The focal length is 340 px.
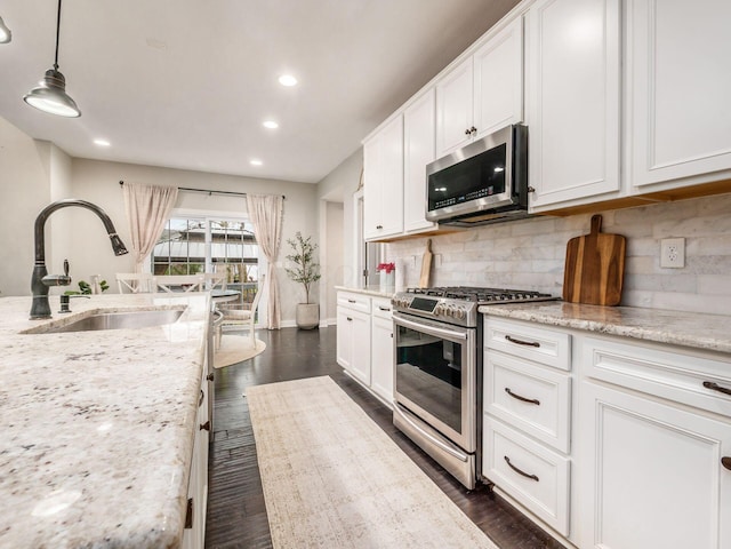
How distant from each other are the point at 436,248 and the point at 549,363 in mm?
1687

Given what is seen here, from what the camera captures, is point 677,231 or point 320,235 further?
point 320,235

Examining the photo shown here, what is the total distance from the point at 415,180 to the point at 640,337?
1.90 meters

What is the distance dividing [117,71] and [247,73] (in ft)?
3.44

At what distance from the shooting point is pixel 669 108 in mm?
1256

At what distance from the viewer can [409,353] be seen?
88.4 inches

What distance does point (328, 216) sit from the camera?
250 inches

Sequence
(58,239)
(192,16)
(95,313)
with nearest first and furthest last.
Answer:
(95,313)
(192,16)
(58,239)

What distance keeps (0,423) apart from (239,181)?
588 centimetres

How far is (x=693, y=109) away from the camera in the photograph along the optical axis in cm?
120

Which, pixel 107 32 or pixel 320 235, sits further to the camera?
pixel 320 235

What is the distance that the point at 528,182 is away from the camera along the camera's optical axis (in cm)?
179

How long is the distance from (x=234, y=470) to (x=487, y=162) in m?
2.25

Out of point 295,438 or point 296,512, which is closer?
point 296,512

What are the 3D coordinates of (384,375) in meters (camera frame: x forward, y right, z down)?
(2.66, 0.15, 0.79)

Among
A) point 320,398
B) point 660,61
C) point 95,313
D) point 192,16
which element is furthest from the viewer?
point 320,398

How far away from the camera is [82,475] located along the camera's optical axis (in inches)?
13.1

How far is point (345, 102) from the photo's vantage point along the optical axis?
128 inches

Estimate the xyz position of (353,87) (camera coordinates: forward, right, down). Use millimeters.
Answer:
(2986, -106, -1645)

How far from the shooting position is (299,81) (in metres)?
2.89

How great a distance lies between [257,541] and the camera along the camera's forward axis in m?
1.43

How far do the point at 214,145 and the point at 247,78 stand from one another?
5.84 ft

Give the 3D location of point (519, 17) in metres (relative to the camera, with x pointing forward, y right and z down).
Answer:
(1.78, 0.81, -1.35)
